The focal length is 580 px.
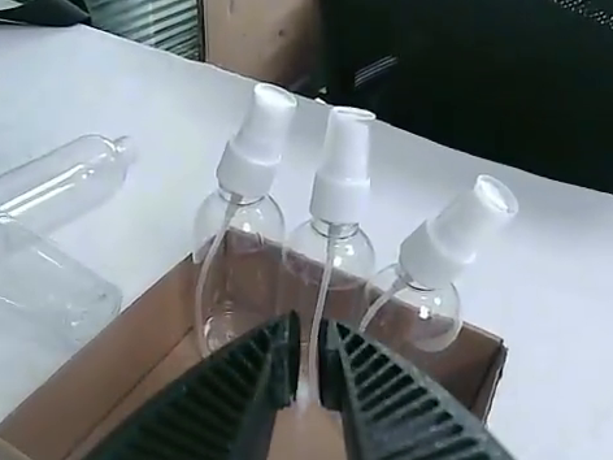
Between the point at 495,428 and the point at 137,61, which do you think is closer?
the point at 495,428

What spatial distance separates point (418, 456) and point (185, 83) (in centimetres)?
50.7

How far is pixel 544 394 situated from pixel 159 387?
0.200m

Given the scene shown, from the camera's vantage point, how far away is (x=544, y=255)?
395mm

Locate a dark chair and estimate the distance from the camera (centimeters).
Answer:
(525,65), 52.0 centimeters

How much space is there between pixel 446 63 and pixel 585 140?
0.153 metres

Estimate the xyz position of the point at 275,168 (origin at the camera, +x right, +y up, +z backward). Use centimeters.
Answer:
(-1.2, 2.5, -24.1)

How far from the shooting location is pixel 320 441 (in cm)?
27.7

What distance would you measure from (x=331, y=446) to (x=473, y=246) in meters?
0.129

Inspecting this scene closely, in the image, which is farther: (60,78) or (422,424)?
(60,78)

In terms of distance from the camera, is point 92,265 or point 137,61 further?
point 137,61

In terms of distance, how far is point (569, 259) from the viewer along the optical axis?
0.393 metres

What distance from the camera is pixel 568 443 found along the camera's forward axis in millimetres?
285

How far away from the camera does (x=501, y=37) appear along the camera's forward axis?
511 millimetres

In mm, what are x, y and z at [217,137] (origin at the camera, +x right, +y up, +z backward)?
(-72, 75, -480)

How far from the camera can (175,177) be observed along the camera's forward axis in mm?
432

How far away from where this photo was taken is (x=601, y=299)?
365mm

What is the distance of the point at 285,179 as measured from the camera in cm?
44.1
